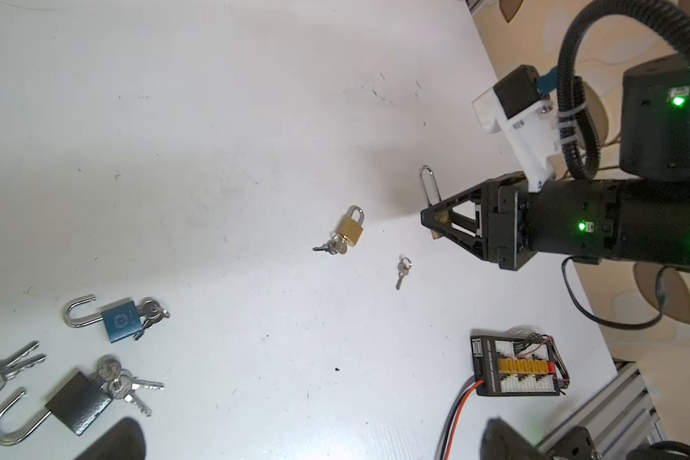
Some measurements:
If the image is cropped to the columns between its right edge and the blue padlock @ (x=121, y=318)'s center, is the small key @ (x=404, y=262)'s center inside the crop?
Answer:
yes
Which direction, right or left as seen by the camera, moves the small key @ (x=404, y=262) horizontally farther from the blue padlock @ (x=121, y=318)?
Answer:
right
First claim: the blue padlock @ (x=121, y=318) is nearer the camera than the small key @ (x=404, y=262). Second claim: the small key @ (x=404, y=262) is nearer the camera than the blue padlock @ (x=121, y=318). Which is true, the second claim or the first claim?
Answer:
the first claim
Does the small key @ (x=404, y=262) miss out on being the less distant of it and the blue padlock @ (x=121, y=318) from the lens?
Answer:
yes
